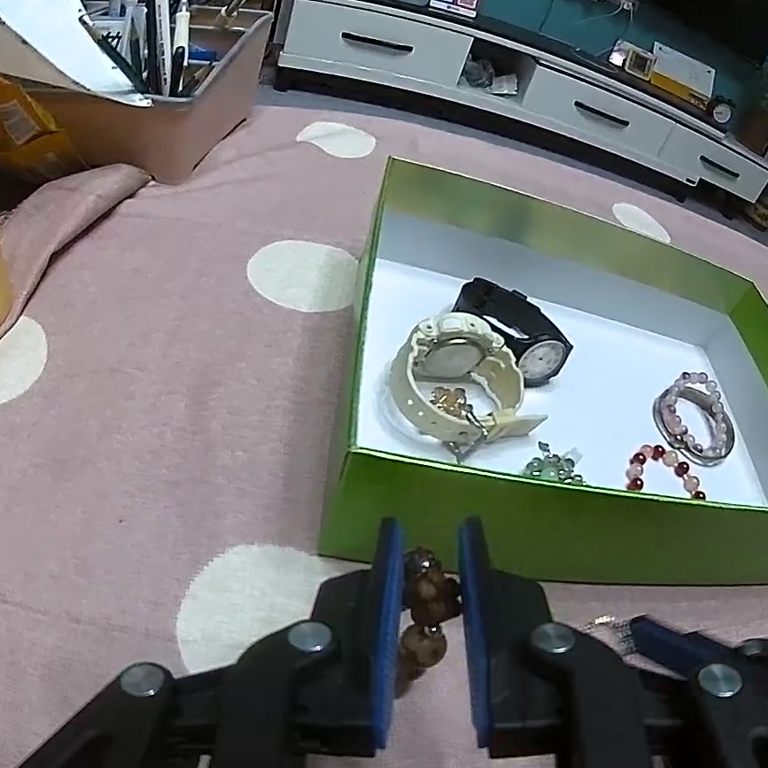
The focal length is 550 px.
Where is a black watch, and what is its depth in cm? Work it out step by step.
Location: (521, 329)
Edge pixels: (469, 282), (558, 373)
Size in pixels = sqrt((558 - 469)^2 + (373 - 282)^2) = 127 px
Actual size: about 7.3 cm
Depth = focal length * actual size / size in pixels = 550 * 7.3 / 127 = 31.6 cm
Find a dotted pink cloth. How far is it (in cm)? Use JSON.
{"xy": [73, 453], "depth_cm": 19.4}
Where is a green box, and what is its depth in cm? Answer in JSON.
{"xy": [570, 533], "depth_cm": 18.6}
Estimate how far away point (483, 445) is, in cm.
25.5
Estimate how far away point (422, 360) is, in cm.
25.9
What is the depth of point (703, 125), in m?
1.750
